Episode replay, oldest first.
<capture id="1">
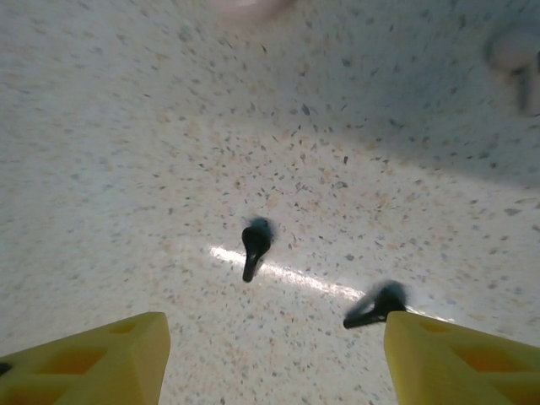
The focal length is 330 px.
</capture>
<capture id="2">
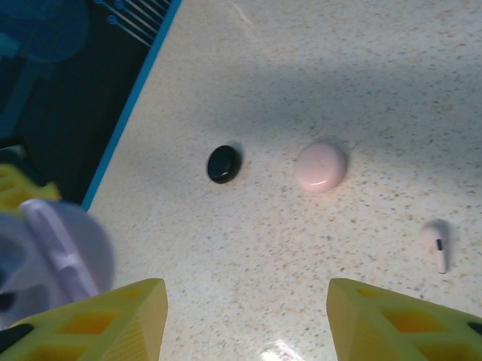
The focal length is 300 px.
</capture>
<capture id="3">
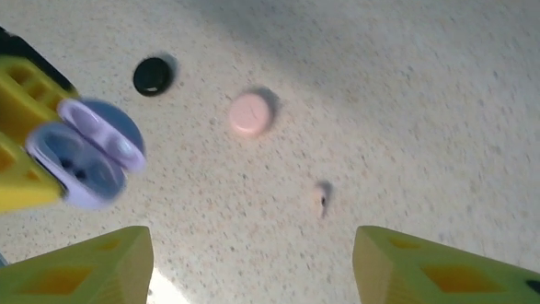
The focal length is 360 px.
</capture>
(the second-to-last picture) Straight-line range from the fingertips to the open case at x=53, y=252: 6 centimeters.
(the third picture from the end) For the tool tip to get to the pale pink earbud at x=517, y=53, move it 9 centimeters right, 7 centimeters up and 7 centimeters forward.
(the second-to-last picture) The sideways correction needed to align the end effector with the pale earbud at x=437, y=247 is 13 centimeters right.
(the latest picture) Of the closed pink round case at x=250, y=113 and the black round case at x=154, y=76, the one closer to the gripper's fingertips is the closed pink round case.
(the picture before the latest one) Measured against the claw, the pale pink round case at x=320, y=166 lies right.
